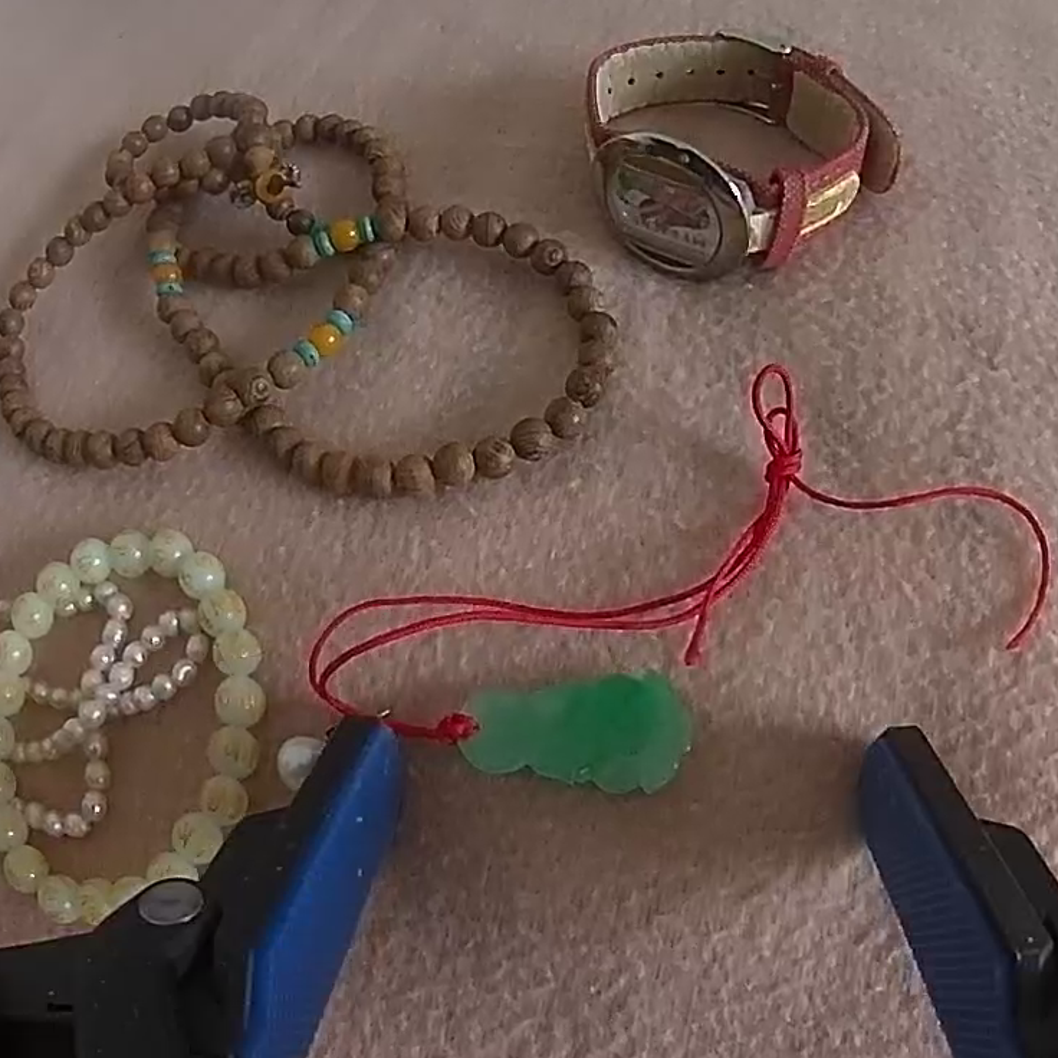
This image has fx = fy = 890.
A gripper closing on the green jade pendant needs an opening of about 14 millimeters.
Taking its longest dimension, the green jade pendant measures about 32 millimeters.
